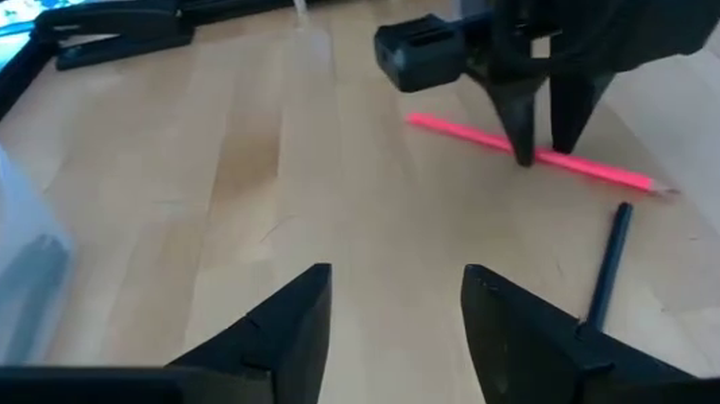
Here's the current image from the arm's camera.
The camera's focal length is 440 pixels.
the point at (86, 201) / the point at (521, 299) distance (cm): 33.6
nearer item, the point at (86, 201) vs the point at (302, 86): point at (86, 201)
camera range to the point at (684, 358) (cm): 18.3
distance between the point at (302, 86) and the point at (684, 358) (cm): 32.2
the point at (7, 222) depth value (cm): 22.7
